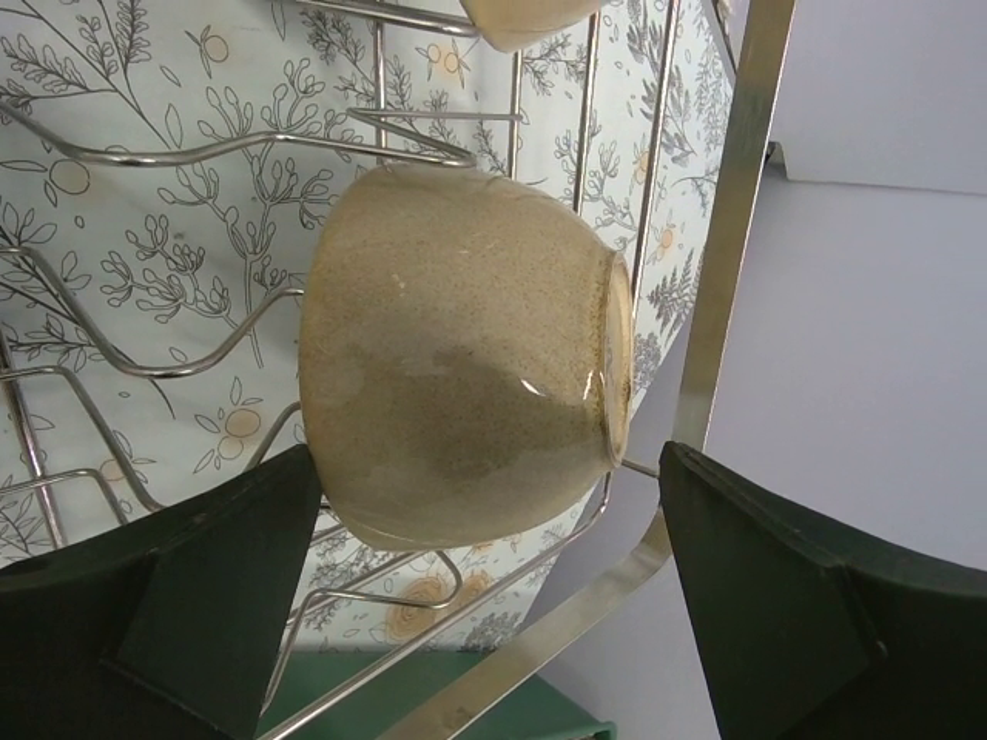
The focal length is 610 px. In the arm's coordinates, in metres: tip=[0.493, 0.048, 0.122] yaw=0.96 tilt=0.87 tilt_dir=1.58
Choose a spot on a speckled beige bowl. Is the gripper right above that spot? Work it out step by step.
Speckled beige bowl: pixel (468, 338)
Going straight down, the gripper lands at: (488, 454)
Gap right in the picture ≈ -0.015 m
Gap up in the picture ≈ 0.037 m
Picture right, in the arm's axes = (cos(yaw), sin(yaw)) = (cos(0.96), sin(0.96)) = (0.574, 0.819)
Picture up, in the arm's axes = (-sin(yaw), cos(yaw)) = (-0.819, 0.574)
Move = gap right · picture right + gap up · picture up = -0.015 · (0.574, 0.819) + 0.037 · (-0.819, 0.574) = (-0.039, 0.009) m
New position = tip + move = (0.493, 0.048) + (-0.039, 0.009) = (0.454, 0.057) m
Length of the move = √((-0.039)² + 0.009²) = 0.040 m
Lined up (within 0.02 m)? 0.040 ≥ 0.02, so no
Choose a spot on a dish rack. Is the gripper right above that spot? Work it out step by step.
Dish rack: pixel (454, 709)
Going straight down, the gripper lands at: (488, 454)
Gap right in the picture ≈ -0.012 m
Gap up in the picture ≈ -0.082 m
Picture right, in the arm's axes = (cos(yaw), sin(yaw)) = (cos(0.96), sin(0.96)) = (0.574, 0.819)
Picture up, in the arm's axes = (-sin(yaw), cos(yaw)) = (-0.819, 0.574)
Move = gap right · picture right + gap up · picture up = -0.012 · (0.574, 0.819) + (-0.082) · (-0.819, 0.574) = (0.060, -0.057) m
New position = tip + move = (0.493, 0.048) + (0.060, -0.057) = (0.553, -0.009) m
Length of the move = √(0.060² + (-0.057)²) = 0.083 m
Lined up (within 0.02 m)? 0.083 ≥ 0.02, so no
